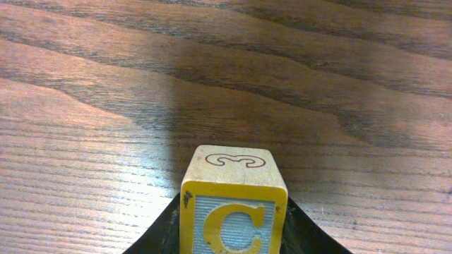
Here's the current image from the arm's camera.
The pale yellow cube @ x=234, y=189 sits 3 centimetres from the gripper's fingertips.
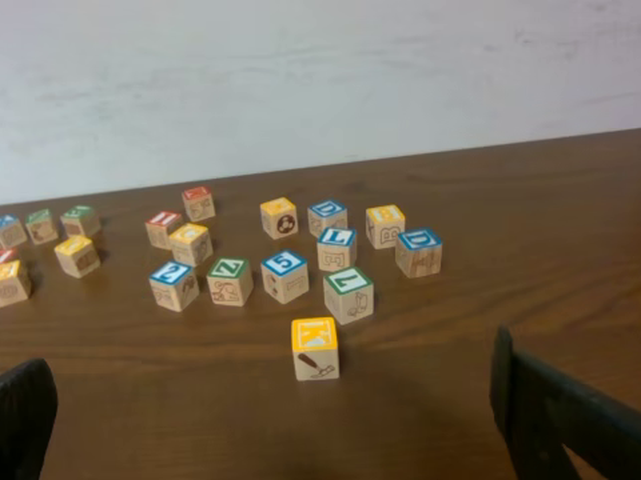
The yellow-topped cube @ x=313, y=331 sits 21 centimetres from the gripper's fingertips.
